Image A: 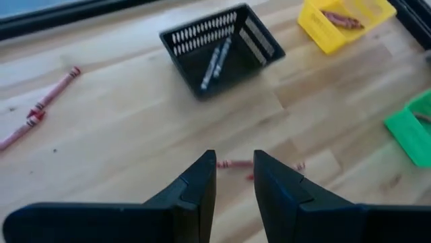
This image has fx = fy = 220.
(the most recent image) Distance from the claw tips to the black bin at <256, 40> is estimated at 29.8 cm.
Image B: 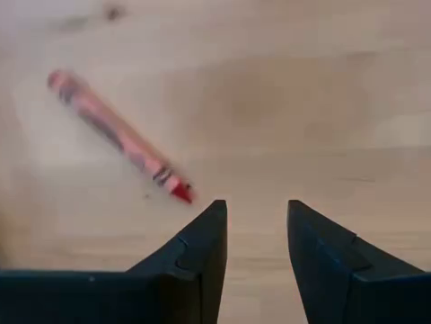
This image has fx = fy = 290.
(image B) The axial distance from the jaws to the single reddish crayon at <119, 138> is 5.1 cm.
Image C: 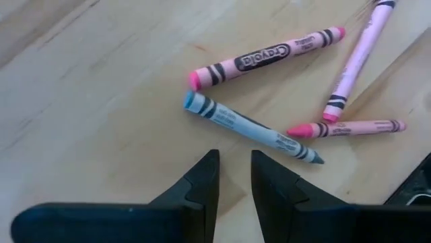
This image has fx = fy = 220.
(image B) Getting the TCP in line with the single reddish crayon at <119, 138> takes 7.0 cm left and 1.6 cm up.
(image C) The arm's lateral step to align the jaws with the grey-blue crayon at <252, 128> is 0.7 cm right.
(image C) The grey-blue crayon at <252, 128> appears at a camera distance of 10.6 cm.
